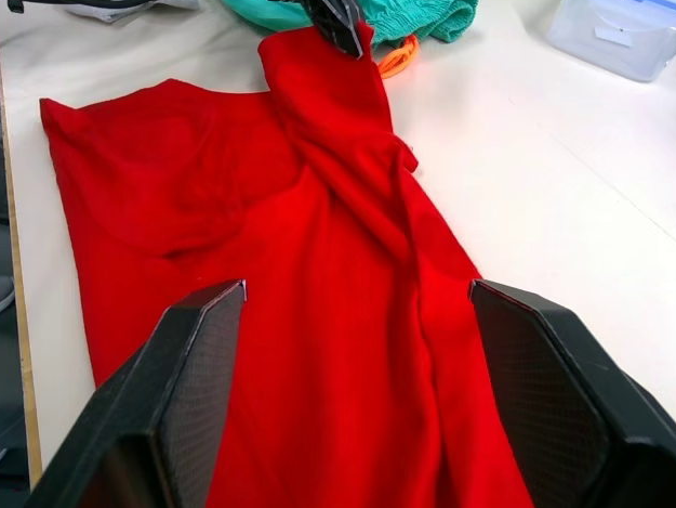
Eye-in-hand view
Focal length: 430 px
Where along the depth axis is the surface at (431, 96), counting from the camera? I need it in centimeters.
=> 37.2 centimeters.
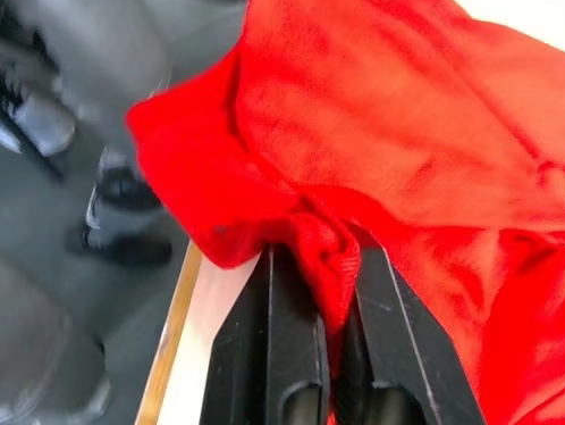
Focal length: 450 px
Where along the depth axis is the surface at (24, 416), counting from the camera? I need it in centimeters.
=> 32.4 centimeters.
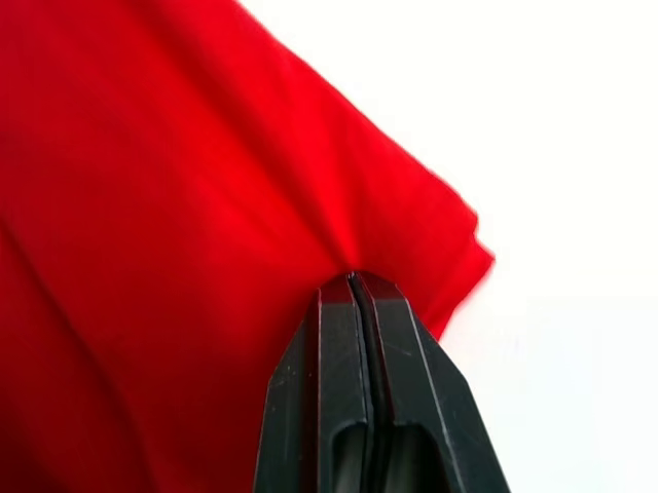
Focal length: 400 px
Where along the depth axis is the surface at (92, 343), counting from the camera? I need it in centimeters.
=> 8.6 centimeters.
